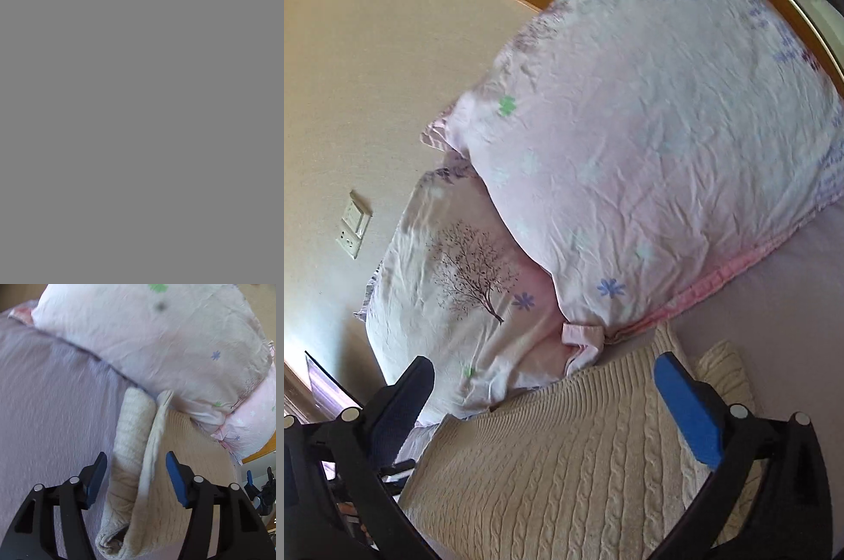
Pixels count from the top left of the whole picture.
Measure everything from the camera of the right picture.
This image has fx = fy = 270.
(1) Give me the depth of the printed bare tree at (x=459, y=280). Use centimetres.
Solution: The printed bare tree at (x=459, y=280) sits about 33.4 centimetres away.
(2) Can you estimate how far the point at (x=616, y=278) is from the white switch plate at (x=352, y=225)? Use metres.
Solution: They're about 0.626 metres apart.
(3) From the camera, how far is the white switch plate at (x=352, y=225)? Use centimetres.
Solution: It's about 49.0 centimetres away.
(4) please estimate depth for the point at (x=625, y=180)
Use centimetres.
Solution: I'd say 19.0 centimetres.
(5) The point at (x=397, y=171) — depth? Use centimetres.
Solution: The depth is 41.2 centimetres.
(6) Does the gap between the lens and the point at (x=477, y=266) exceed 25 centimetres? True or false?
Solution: True.
